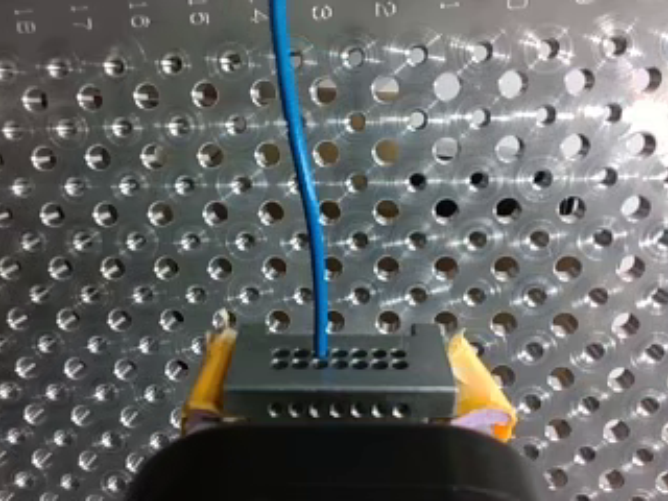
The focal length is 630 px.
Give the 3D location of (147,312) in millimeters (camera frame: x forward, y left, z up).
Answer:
(233, 70, -23)

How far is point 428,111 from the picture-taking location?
206 millimetres

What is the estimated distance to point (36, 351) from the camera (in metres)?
0.242

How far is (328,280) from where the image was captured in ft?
0.731

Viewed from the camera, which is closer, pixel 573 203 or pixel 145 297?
pixel 573 203

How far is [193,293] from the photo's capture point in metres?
0.231

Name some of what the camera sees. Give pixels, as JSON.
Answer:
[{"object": "dark grey connector", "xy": [341, 387]}, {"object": "blue cable", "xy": [303, 178]}]

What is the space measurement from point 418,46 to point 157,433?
172mm

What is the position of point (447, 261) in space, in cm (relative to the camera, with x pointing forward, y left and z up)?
(21.9, -4.0, -0.4)

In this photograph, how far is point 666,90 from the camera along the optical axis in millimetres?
197

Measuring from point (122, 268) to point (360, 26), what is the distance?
121mm

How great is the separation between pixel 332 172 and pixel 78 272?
10.2 cm

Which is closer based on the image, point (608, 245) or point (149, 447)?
point (608, 245)

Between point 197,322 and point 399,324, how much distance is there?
7.5 cm

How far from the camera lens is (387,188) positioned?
0.213m

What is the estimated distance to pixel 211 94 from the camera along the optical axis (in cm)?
21.6

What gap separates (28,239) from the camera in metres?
0.232
